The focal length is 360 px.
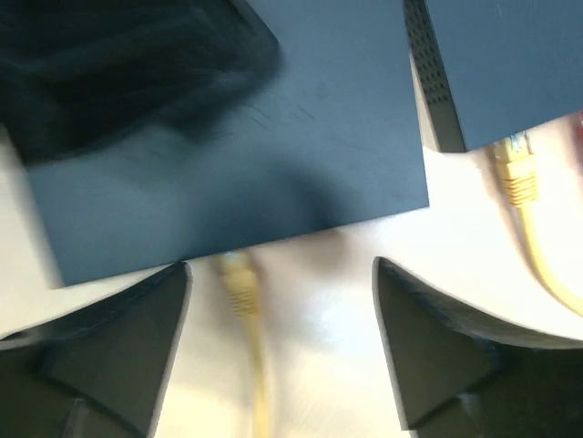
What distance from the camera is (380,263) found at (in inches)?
5.89

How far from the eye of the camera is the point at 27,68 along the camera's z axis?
6.7 centimetres

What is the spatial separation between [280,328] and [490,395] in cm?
12.3

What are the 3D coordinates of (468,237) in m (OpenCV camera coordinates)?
(0.086, 0.008, 0.176)

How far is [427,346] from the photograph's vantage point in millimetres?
94

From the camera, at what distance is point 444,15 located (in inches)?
5.23

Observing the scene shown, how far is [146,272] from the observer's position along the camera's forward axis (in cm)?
16.5

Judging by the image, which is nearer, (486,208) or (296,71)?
(296,71)

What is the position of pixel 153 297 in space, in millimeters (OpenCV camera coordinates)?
(-45, 24, 115)

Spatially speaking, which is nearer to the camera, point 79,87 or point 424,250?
point 79,87

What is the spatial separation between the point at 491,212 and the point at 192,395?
0.174 m

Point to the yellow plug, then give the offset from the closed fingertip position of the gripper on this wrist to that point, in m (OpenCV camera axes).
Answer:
(239, 283), offset (-0.020, 0.010, 0.020)

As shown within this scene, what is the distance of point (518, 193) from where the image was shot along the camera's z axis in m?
0.160

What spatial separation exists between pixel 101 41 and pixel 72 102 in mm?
16

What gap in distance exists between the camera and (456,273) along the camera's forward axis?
179 mm

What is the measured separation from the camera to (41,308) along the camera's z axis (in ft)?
0.548

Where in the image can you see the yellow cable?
(260, 383)

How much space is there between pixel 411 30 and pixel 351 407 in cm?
18.2

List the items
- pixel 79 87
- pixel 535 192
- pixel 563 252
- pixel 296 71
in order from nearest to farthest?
pixel 79 87, pixel 296 71, pixel 535 192, pixel 563 252
